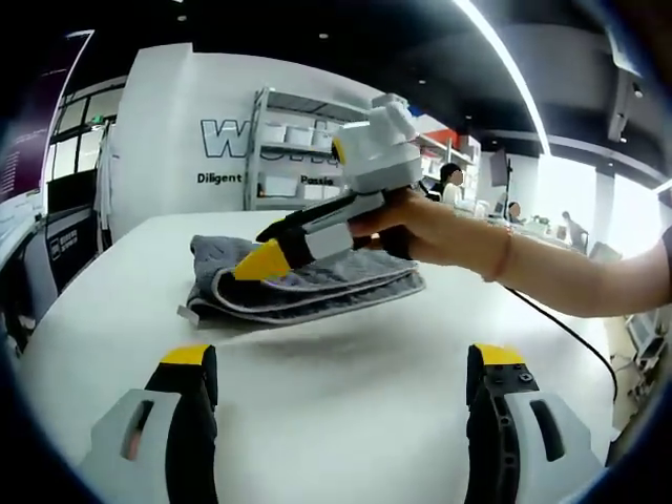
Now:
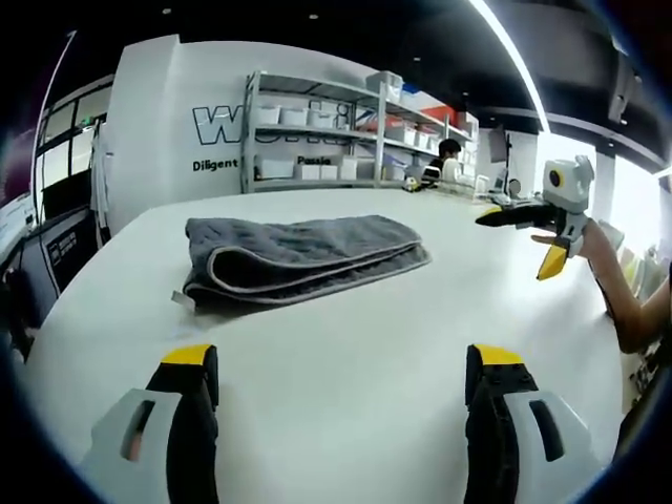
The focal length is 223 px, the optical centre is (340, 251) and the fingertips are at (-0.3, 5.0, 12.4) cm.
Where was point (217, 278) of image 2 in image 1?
[221, 296]
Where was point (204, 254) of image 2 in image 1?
[209, 273]
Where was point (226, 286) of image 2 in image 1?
[229, 304]
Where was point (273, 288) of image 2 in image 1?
[274, 309]
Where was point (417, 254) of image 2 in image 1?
[413, 281]
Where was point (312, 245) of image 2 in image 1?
[312, 269]
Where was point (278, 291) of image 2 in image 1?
[279, 312]
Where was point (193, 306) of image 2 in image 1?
[197, 320]
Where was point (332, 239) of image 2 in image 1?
[331, 265]
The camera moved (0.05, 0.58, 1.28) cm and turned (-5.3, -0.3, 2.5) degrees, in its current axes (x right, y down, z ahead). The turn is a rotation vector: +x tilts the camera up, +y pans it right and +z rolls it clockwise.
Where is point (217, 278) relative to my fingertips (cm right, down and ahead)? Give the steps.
Match in image 1: (221, 296)
Lens distortion: too large to triangulate
Depth by eye ≈ 16.3 cm
Right of the camera ≈ -10.2 cm
Down from the camera ≈ 2.3 cm
From the fingertips = (right, down, depth) − fingertips = (-10.2, 2.3, 16.3) − (-0.3, 5.0, 12.4) = (-9.9, -2.7, 3.9) cm
Between the fingers? no
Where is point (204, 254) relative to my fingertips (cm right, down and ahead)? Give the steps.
Match in image 1: (209, 273)
Lens distortion: too large to triangulate
Depth by eye ≈ 17.1 cm
Right of the camera ≈ -12.1 cm
Down from the camera ≈ 0.3 cm
From the fingertips = (right, down, depth) − fingertips = (-12.1, 0.3, 17.1) − (-0.3, 5.0, 12.4) = (-11.8, -4.7, 4.7) cm
Between the fingers? no
